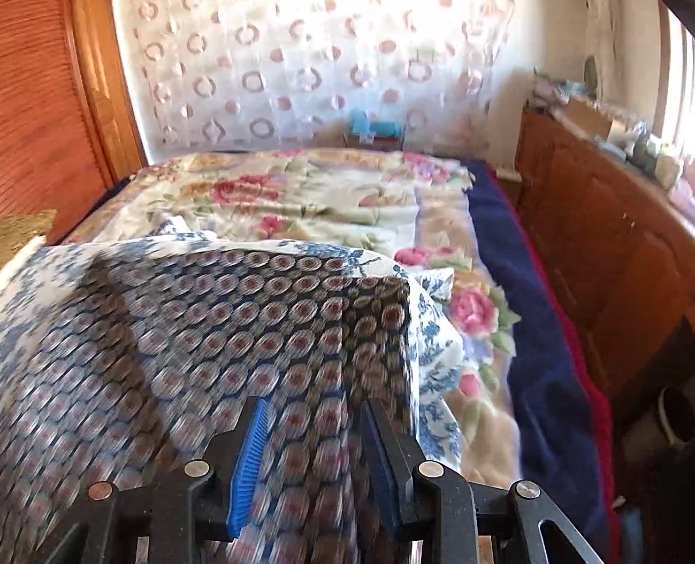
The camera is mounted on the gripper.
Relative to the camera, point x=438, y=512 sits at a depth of 5.7 centimeters.
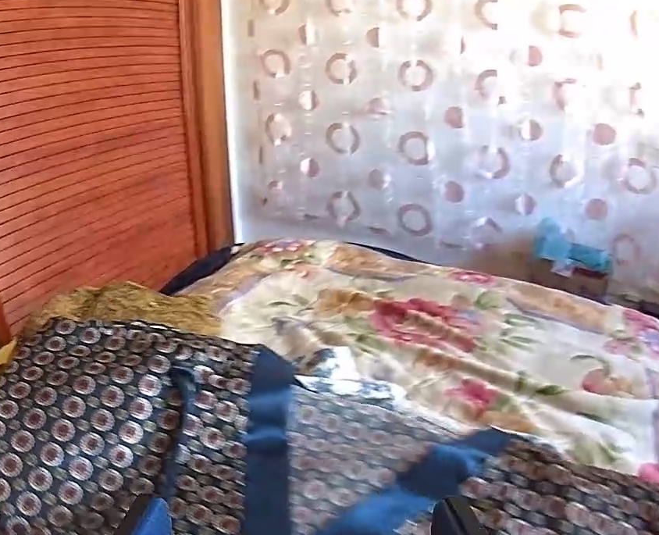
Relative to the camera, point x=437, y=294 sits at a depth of 115.8 centimeters.
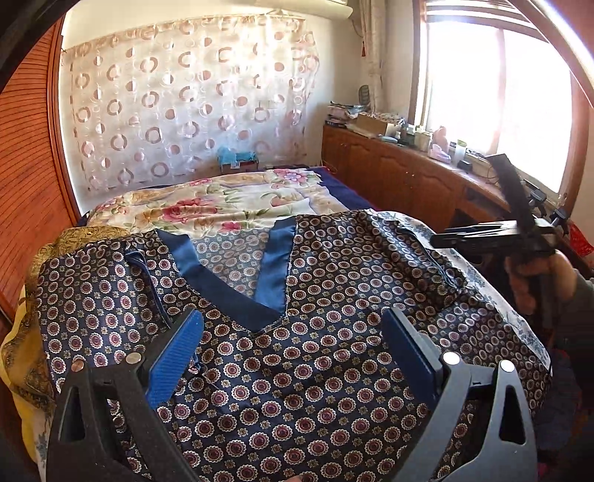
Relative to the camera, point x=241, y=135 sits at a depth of 165.9 centimeters.
